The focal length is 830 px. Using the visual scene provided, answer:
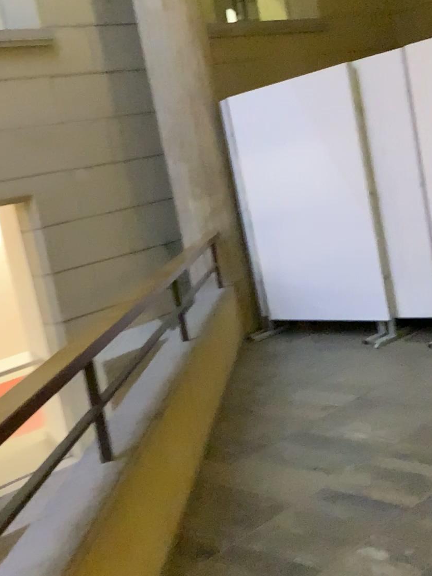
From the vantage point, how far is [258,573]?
295 cm

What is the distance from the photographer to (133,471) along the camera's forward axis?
302 cm

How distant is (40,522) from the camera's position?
2475 mm

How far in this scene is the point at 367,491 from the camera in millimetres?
3439

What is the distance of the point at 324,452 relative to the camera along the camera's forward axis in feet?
13.0

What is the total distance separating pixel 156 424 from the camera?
11.5 feet

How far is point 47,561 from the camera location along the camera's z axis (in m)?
2.25

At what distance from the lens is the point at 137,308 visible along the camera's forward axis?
3797 mm

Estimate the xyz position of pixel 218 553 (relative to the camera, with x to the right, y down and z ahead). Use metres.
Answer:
(0.01, 1.00, 3.15)

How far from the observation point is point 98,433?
3179mm
